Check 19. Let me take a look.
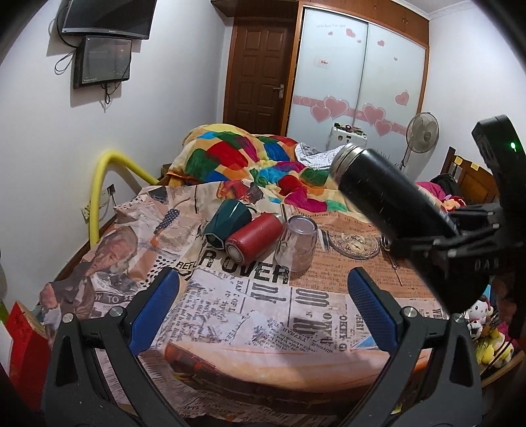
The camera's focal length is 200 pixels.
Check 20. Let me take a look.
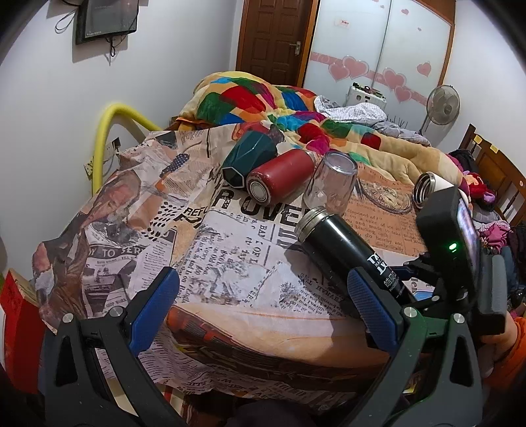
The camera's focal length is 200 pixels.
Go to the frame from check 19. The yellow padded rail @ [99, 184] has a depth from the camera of 89 centimetres.
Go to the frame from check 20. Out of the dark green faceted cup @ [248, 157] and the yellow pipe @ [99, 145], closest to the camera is the dark green faceted cup.
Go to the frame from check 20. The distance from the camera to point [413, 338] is 5 centimetres.
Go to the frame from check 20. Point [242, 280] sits 23 centimetres from the camera.
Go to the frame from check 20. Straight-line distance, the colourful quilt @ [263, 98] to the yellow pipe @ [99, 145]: 91 centimetres.
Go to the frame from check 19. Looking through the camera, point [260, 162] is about 98 centimetres away.
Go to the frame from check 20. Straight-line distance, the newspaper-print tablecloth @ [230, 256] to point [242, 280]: 4 centimetres.
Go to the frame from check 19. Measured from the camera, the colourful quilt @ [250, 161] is 87 centimetres away.
